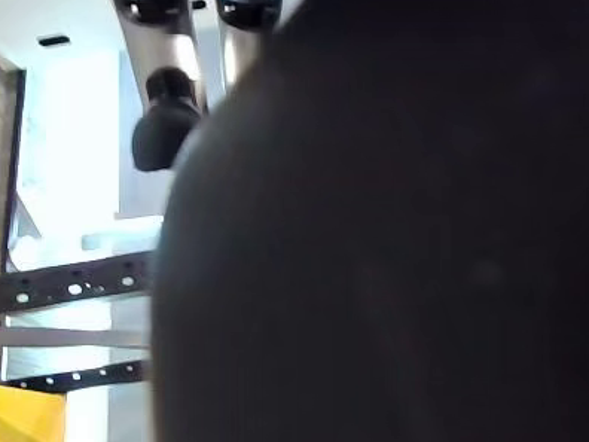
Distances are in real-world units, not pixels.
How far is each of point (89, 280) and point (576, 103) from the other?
0.467 m

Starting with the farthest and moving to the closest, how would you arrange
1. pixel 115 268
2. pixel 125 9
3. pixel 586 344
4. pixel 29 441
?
1. pixel 29 441
2. pixel 115 268
3. pixel 125 9
4. pixel 586 344

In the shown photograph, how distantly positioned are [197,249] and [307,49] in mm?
30

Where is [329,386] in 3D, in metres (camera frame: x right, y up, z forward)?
(0.004, -0.019, 0.053)

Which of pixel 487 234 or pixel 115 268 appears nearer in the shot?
pixel 487 234

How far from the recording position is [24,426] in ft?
2.318

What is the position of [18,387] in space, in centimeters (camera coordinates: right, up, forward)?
(-45.8, -27.7, 75.0)

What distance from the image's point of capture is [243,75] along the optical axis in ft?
0.227

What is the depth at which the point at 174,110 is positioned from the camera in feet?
0.355

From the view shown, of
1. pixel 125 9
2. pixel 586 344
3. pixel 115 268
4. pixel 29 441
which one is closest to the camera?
pixel 586 344

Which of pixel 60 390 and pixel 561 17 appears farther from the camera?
pixel 60 390

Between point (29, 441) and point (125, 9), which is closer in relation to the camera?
point (125, 9)

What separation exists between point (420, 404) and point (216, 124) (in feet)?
0.148

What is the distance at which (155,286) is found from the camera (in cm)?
6.3

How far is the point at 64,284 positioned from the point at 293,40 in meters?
0.461

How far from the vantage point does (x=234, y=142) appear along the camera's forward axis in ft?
0.210

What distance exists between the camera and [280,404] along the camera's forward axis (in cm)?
5.4

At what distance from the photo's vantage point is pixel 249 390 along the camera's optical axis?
0.181 feet

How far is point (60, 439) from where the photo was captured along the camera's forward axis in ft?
2.524

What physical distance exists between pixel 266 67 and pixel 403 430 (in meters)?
0.049

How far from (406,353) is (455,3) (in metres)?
0.041

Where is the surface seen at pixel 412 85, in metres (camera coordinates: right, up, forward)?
(0.014, 0.016, 0.058)

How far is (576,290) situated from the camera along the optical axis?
1.92 inches
